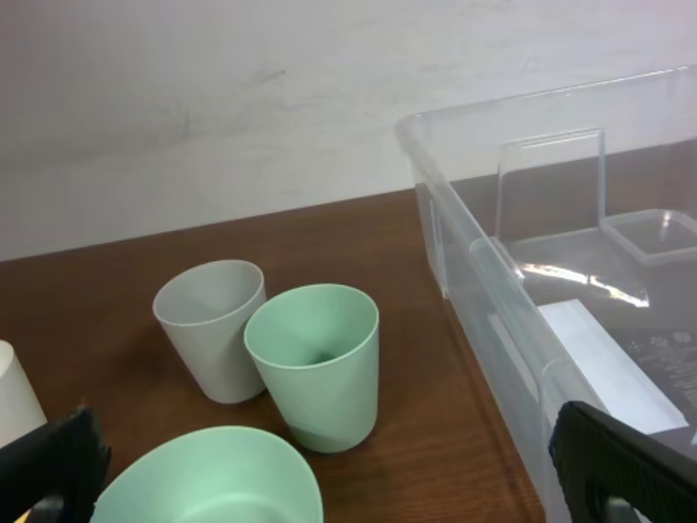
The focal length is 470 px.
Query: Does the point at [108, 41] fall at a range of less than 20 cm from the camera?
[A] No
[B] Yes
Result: [A] No
